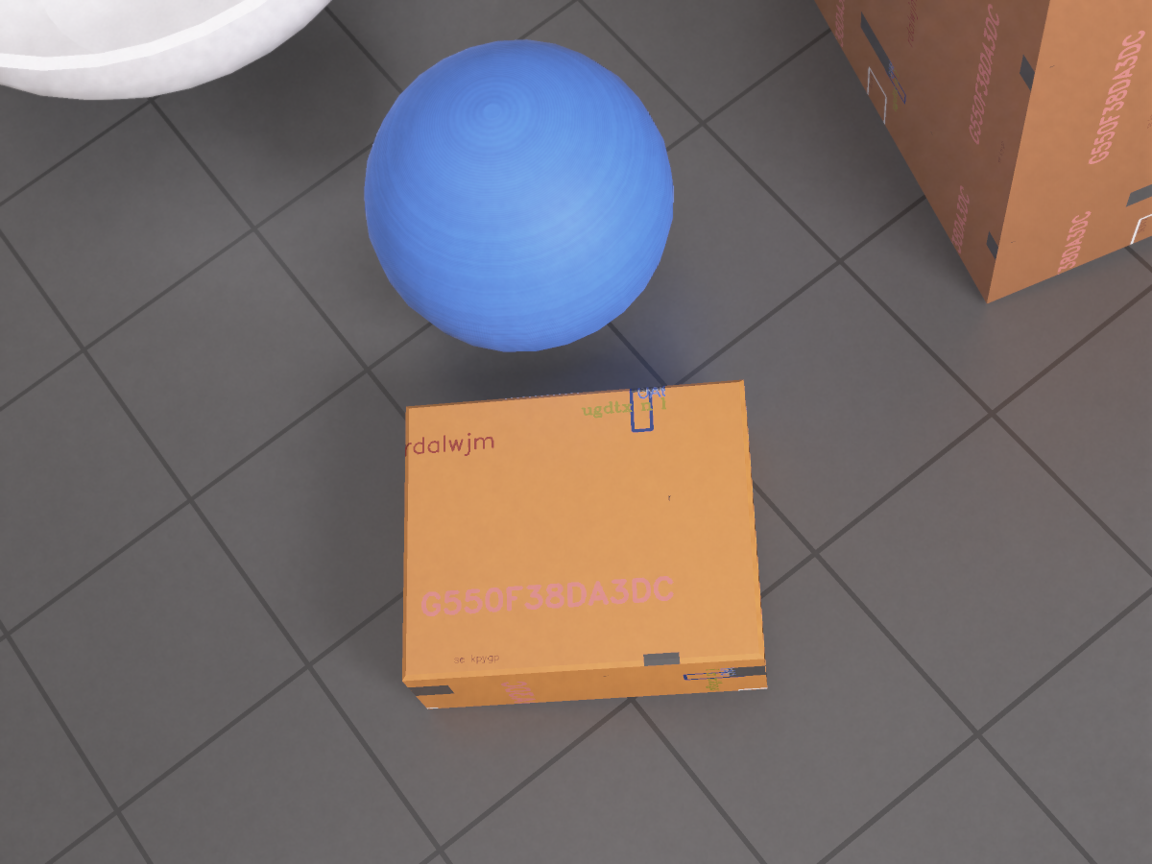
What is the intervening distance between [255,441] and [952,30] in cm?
15.1

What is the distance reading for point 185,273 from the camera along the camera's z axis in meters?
0.34

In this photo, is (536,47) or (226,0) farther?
(226,0)

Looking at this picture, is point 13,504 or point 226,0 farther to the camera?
point 226,0

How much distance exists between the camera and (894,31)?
0.996 feet

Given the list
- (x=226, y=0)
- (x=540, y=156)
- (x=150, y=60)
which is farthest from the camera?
(x=226, y=0)

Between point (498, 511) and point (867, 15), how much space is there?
4.68 inches

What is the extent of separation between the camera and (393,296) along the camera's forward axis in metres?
0.33

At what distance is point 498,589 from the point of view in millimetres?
284

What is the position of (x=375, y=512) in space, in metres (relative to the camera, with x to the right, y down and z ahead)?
(-0.038, 0.015, 0.316)

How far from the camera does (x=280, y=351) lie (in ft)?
1.09

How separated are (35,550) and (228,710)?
0.05 metres

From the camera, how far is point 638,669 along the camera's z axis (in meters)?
0.28

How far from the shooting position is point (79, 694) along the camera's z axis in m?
0.31

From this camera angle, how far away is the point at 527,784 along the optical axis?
0.959 feet

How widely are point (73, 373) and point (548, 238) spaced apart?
0.12 meters

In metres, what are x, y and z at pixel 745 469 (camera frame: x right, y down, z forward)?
(0.029, 0.007, 0.286)

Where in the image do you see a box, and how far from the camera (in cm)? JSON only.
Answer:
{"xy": [581, 547], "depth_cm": 28.5}
